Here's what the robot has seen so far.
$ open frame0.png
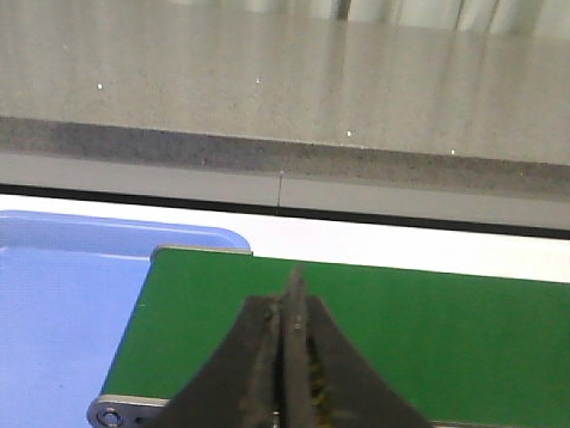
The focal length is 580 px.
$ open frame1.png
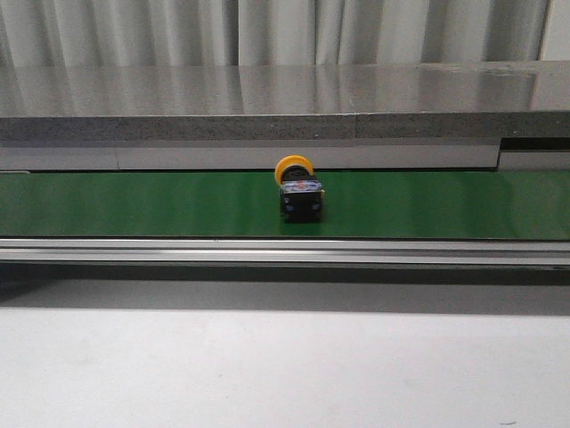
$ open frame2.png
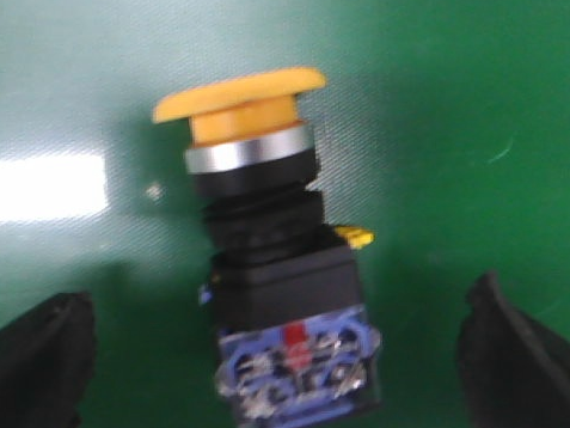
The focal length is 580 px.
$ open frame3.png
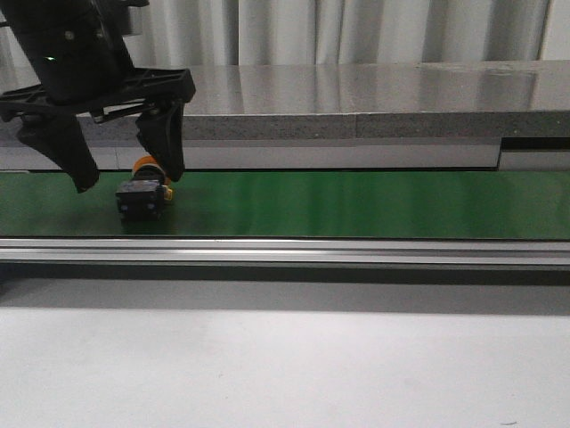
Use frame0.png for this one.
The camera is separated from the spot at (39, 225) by 55.1 centimetres.
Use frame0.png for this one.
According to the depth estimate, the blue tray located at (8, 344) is 45.4 centimetres from the camera.
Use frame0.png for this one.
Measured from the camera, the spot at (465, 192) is 64.6 centimetres away.
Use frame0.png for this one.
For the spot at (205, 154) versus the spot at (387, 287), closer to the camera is the spot at (387, 287).
